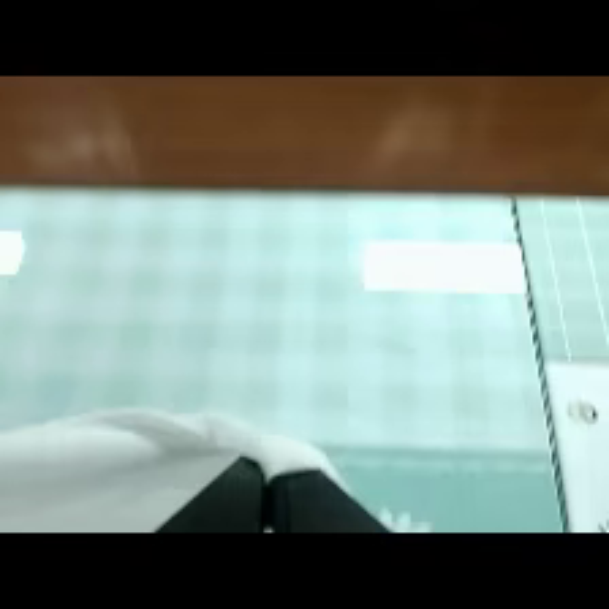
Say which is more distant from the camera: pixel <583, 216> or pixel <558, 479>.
pixel <583, 216>
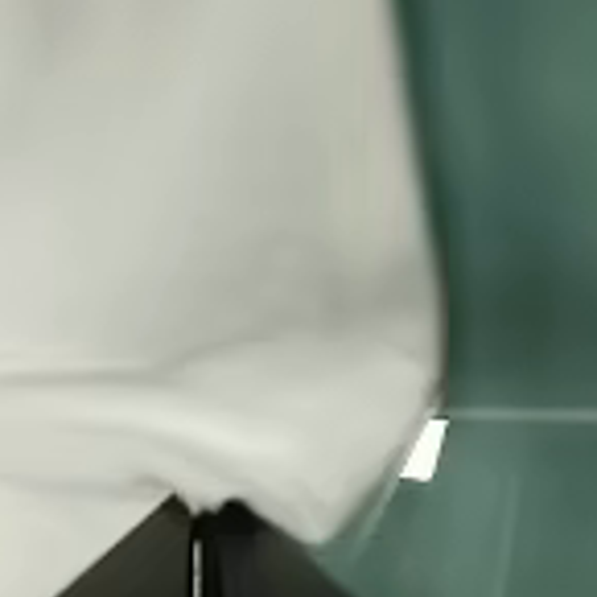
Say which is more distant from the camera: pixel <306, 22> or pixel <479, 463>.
pixel <479, 463>
